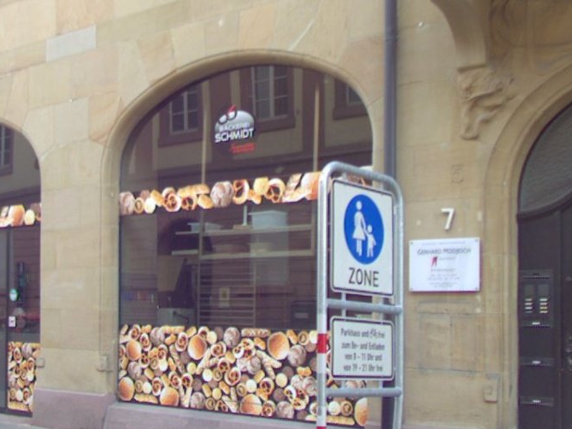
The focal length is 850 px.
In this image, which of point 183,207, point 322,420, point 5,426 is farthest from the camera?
point 5,426

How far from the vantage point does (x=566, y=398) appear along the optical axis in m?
6.68

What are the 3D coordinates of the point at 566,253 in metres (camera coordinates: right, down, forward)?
(2.03, 0.30, 6.84)

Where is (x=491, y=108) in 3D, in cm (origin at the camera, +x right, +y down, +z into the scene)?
(149, -75, 690)

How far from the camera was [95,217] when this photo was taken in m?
8.95

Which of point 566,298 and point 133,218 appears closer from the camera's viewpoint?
point 566,298

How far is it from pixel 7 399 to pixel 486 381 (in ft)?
18.9

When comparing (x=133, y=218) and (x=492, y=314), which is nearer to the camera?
(x=492, y=314)

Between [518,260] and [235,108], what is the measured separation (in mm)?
4432

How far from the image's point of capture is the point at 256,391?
26.2ft

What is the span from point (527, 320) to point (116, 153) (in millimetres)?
4419

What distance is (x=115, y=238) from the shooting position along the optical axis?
8982 millimetres

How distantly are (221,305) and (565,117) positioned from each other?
52.9ft

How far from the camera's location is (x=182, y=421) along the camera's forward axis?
322 inches

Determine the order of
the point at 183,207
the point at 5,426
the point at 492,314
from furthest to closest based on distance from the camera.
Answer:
the point at 5,426
the point at 183,207
the point at 492,314

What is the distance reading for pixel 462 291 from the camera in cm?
689

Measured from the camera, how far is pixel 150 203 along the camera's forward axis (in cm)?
883

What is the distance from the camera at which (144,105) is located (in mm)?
8852

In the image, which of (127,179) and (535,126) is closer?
(535,126)

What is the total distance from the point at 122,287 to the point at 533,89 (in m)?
4.42

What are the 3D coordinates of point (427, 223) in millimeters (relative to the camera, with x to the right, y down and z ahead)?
(2593, 196, 17079)

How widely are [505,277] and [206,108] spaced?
3.63 meters

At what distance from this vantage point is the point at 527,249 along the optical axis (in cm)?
701
